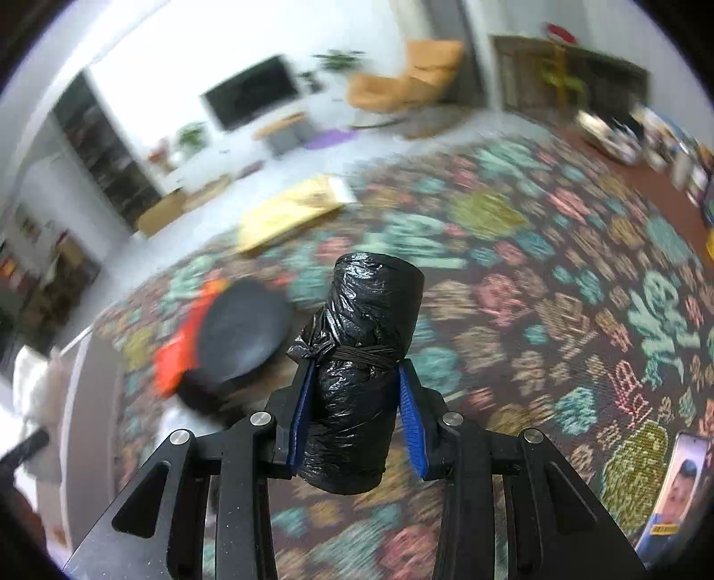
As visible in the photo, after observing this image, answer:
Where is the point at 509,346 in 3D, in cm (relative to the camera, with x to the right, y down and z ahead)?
(14.0, 4.5, 21.6)

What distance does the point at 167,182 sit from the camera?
2308 millimetres

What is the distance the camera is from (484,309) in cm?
24.5

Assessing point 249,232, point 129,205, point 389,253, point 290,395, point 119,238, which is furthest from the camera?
point 119,238

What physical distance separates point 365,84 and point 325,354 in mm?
2151

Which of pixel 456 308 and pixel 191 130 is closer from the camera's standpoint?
pixel 456 308

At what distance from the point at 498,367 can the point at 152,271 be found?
2440mm

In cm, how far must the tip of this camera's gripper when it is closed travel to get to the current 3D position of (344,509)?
14.5

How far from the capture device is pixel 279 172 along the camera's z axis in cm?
204.2

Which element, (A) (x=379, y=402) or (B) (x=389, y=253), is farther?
(B) (x=389, y=253)

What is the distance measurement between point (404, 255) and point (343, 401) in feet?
0.800

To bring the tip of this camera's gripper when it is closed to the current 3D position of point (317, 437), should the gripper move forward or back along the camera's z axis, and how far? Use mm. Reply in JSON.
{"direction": "back", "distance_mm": 29}

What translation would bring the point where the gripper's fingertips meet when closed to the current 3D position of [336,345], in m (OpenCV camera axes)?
(-0.008, -0.016, -0.018)

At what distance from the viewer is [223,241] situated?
49.6cm

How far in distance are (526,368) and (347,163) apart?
1.833 m

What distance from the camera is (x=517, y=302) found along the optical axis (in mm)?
237

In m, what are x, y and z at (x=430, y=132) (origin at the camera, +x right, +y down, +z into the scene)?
(0.561, -1.187, 1.701)

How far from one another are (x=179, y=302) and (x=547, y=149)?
29.15 inches

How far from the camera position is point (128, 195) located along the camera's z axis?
7.389 feet

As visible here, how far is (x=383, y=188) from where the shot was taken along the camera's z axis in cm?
42.4

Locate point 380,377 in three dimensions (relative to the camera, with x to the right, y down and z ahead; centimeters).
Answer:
(1.1, 3.2, 10.6)

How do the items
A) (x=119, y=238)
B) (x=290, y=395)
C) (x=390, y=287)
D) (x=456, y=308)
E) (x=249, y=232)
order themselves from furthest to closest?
(x=119, y=238) → (x=249, y=232) → (x=456, y=308) → (x=390, y=287) → (x=290, y=395)

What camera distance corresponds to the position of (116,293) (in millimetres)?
1963

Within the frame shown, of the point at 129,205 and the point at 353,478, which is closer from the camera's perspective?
the point at 353,478

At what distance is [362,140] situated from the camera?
192.1 centimetres

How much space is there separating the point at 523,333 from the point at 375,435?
0.615ft

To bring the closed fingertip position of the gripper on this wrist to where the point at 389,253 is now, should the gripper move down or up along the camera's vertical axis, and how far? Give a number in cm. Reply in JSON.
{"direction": "up", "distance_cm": 8.7}
